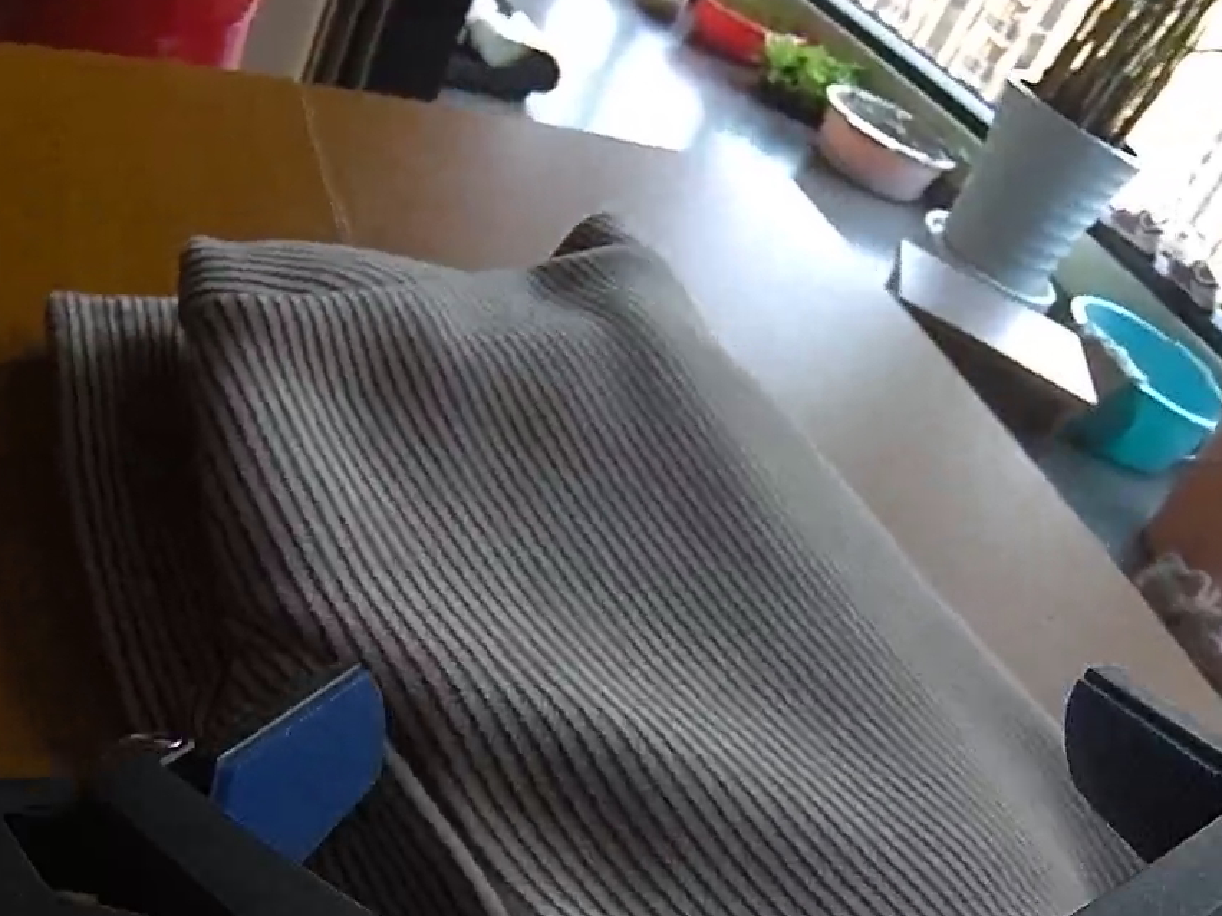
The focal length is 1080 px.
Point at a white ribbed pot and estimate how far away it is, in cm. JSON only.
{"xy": [1040, 183], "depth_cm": 195.2}
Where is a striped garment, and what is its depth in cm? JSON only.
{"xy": [688, 721], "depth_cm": 20.3}
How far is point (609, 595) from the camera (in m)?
0.224
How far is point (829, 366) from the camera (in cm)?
43.0
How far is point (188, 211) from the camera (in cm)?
31.8
